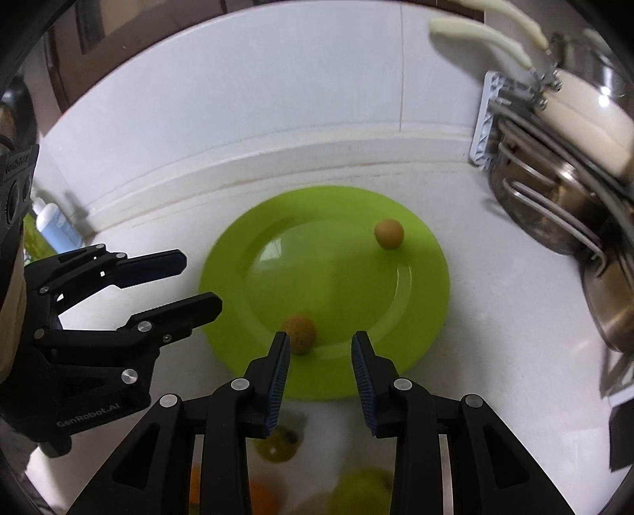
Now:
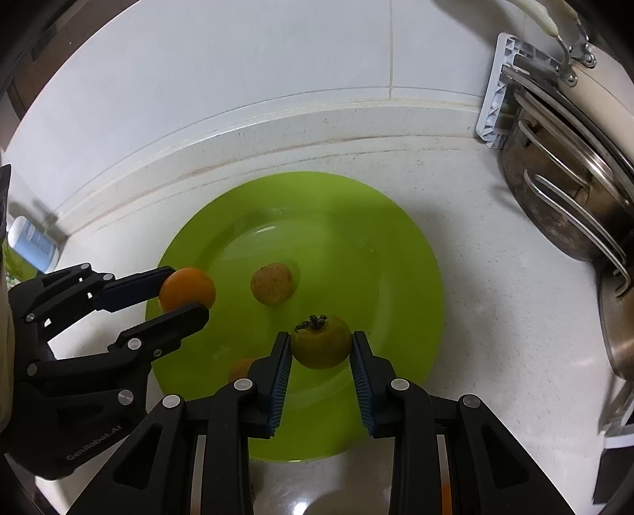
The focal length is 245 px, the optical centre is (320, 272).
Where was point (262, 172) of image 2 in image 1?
[296, 187]
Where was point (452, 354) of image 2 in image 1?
[458, 321]
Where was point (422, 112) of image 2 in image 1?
[426, 142]
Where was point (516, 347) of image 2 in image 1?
[511, 318]
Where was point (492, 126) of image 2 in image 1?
[483, 151]
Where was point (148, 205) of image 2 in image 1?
[189, 208]
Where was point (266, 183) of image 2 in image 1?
[304, 193]
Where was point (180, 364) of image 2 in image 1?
[229, 329]
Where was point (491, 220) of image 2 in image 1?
[483, 225]
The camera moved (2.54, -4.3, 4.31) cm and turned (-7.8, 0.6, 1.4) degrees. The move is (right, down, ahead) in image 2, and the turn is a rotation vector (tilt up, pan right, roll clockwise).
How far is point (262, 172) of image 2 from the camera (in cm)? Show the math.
Match in image 1: (296, 187)
Lens distortion: too large to triangulate
Depth: about 24.7 cm
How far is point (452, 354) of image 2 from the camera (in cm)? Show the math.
Match in image 1: (458, 321)
Lens distortion: too large to triangulate
Depth: about 14.3 cm
